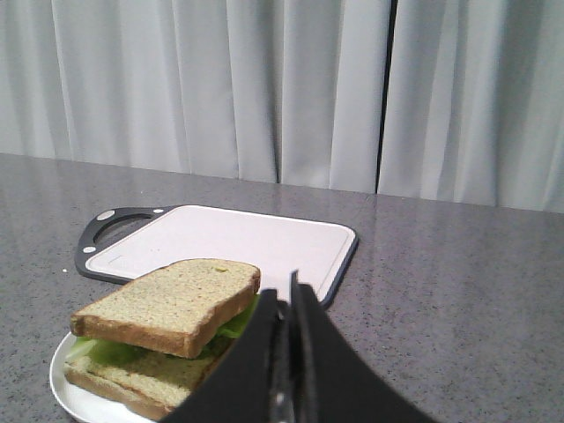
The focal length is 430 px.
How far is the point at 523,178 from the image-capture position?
724 millimetres

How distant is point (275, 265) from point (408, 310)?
0.537 feet

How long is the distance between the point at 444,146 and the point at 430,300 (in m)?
0.367

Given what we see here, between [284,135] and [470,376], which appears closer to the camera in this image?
[470,376]

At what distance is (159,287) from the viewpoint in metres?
0.375

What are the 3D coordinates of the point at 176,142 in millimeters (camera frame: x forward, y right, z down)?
(916, -217, -125)

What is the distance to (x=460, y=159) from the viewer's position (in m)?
0.748

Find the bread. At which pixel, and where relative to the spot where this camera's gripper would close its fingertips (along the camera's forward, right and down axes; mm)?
[173, 304], offset (225, -86, 49)

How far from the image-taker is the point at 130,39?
0.877 m

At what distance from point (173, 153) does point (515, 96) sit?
25.61 inches

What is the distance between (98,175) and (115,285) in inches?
19.06

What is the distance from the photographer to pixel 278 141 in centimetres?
85.5

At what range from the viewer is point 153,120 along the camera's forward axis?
3.033 ft

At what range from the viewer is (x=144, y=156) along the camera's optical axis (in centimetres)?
96.4

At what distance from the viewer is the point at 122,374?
1.093ft

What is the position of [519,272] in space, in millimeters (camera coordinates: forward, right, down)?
(526, 288, 86)

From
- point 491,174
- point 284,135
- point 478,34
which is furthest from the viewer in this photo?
point 284,135

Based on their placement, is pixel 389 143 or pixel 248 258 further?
pixel 389 143
